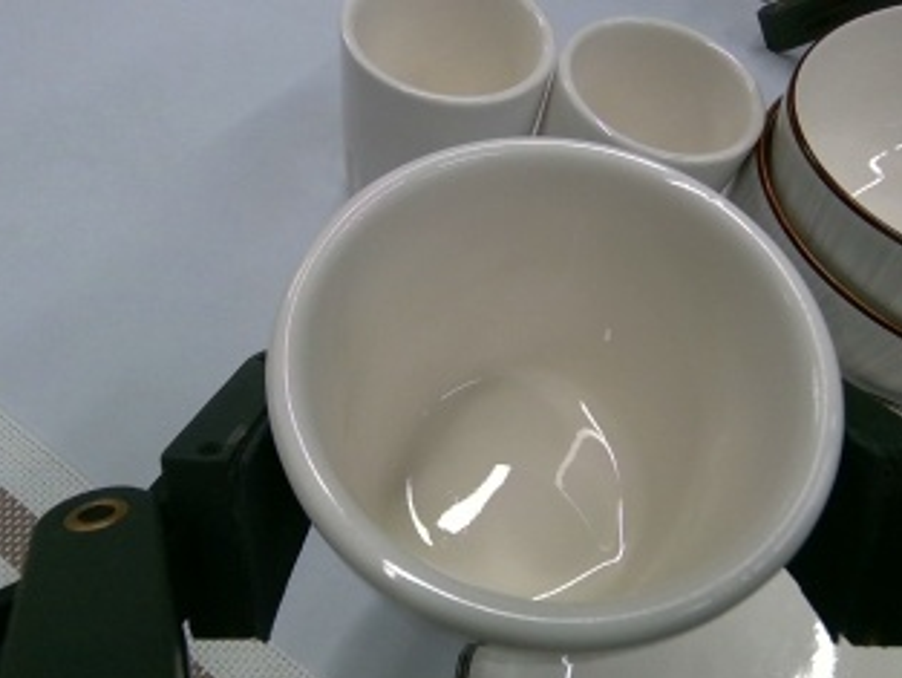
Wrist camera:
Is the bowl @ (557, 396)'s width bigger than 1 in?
Yes.
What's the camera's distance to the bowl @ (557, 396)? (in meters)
0.118
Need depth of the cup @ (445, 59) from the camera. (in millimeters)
216
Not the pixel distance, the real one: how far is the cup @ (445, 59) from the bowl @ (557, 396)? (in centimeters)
14.8
